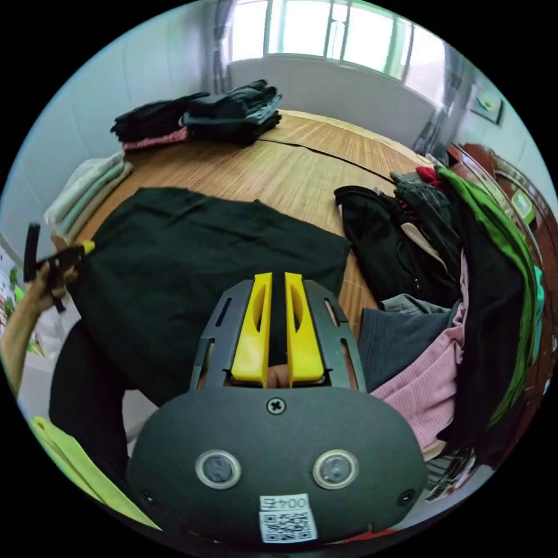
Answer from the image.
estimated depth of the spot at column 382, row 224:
0.318 metres
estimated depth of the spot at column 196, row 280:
0.241 metres
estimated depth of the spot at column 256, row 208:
0.309 metres
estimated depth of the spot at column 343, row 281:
0.283 metres
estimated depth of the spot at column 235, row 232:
0.284 metres
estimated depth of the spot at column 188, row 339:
0.209 metres
